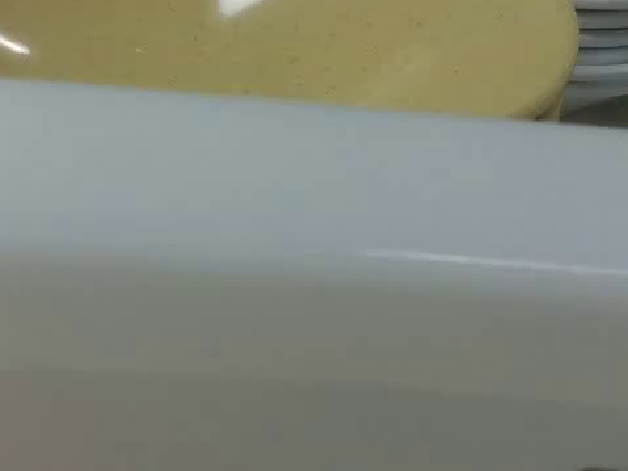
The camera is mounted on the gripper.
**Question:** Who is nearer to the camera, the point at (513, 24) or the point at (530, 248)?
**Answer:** The point at (530, 248), I think.

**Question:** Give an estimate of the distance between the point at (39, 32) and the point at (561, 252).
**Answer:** About 23 cm.

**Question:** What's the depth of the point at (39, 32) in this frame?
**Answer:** Roughly 32 cm.

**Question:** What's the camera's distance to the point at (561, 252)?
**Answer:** 13 cm or so.

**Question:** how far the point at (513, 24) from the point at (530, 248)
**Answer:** About 16 cm.

